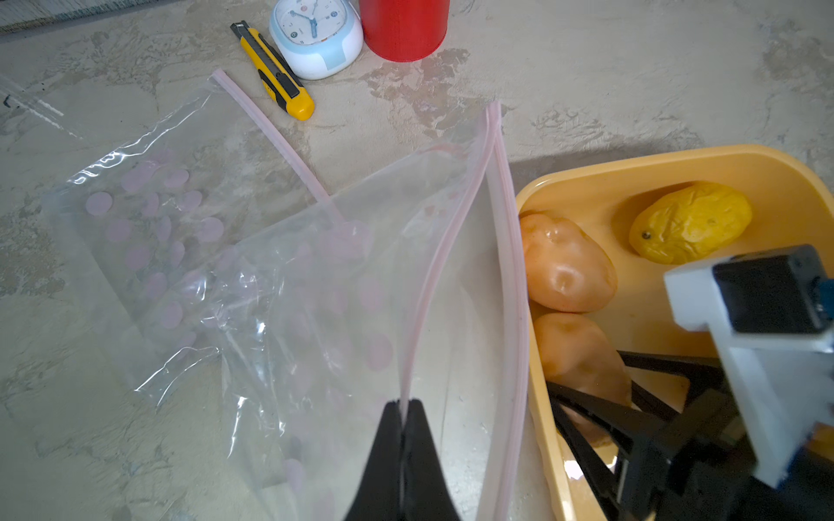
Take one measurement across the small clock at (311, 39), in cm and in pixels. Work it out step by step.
Physical size ≈ 10.1 cm
Edge pixels: (273, 39), (362, 39)
Size in the image = 362 - 273 = 89 px
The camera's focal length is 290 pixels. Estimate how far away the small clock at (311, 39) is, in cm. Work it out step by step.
Distance from the camera = focal length · physical size / size in the image = 290 · 10.1 / 89 = 32.9 cm
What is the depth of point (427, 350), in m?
0.269
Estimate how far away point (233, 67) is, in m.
0.362
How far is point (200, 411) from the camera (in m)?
0.261
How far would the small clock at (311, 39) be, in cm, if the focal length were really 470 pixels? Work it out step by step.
Distance from the camera = focal length · physical size / size in the image = 470 · 10.1 / 89 = 53.3 cm
